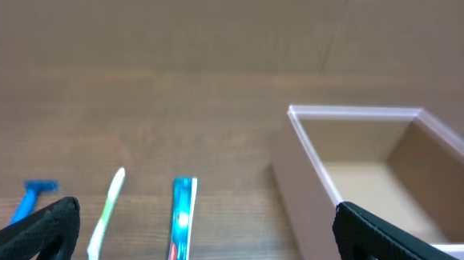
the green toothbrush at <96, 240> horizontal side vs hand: left
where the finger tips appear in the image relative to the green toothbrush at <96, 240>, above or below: above
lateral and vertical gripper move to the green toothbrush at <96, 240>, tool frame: left 0.119 metres; down 0.167 metres
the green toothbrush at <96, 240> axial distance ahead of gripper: 0.119 metres
